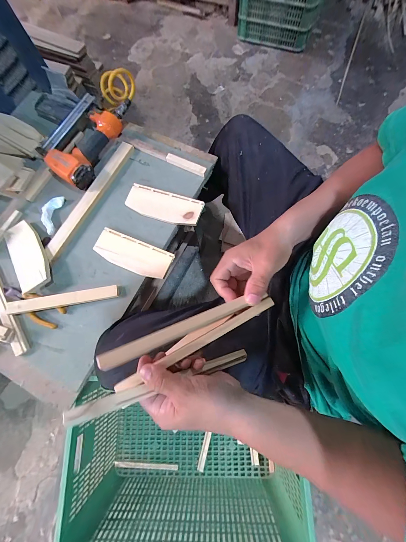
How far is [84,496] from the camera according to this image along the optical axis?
0.616m

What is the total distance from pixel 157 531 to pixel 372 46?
2281 mm

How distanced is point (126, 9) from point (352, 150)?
5.678 ft

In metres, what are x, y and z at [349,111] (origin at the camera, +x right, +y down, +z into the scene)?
(0.756, -0.823, 1.128)

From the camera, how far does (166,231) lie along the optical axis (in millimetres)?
508

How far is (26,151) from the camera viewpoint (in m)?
0.581

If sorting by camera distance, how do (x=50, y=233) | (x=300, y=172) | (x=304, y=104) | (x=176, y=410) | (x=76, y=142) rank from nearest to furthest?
(x=176, y=410)
(x=300, y=172)
(x=50, y=233)
(x=76, y=142)
(x=304, y=104)

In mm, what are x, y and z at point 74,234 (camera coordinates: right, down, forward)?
(-301, -86, 512)

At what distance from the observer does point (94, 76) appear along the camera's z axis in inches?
44.27

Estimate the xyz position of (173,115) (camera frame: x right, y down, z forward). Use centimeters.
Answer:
(-16.3, -87.0, 122.1)

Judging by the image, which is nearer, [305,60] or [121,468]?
[121,468]

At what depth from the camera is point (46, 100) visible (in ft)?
2.093

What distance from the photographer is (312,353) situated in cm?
34.2

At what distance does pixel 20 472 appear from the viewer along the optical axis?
822 millimetres

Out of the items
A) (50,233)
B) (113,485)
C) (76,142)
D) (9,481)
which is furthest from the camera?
(9,481)

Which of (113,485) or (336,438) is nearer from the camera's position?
(336,438)

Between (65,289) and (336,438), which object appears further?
(65,289)

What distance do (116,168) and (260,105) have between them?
40.67 inches

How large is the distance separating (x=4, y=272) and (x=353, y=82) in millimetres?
1753

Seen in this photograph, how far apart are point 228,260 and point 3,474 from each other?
1.224 meters

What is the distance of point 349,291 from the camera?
23.4 cm

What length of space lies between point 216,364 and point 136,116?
1390 millimetres

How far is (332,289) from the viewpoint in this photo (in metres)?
0.259
